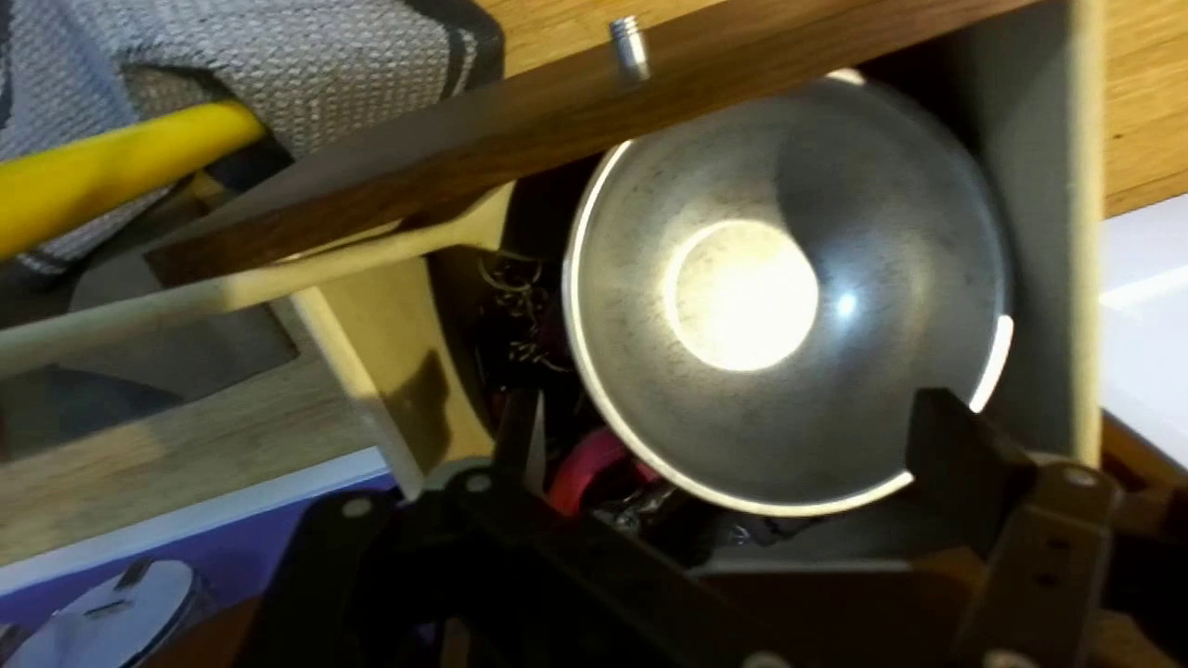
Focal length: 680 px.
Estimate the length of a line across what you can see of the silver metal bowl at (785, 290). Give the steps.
Physical span ~ 18.9 cm
Edges: (581, 372), (1003, 242)
Span in the image = sqrt((1003 - 581)**2 + (372 - 242)**2) = 442 px
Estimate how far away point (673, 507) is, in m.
0.405
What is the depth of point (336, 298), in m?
0.268
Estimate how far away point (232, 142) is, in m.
0.884
